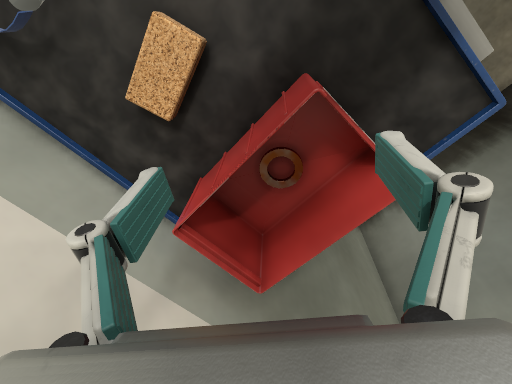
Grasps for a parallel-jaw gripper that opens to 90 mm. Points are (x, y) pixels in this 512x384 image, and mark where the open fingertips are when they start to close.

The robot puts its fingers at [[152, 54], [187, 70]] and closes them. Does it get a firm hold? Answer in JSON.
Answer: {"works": false, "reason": "too_narrow"}

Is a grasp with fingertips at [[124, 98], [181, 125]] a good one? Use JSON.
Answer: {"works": false, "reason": "off_balance"}

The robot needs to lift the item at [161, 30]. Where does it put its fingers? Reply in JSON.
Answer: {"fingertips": [[136, 50], [198, 85]]}

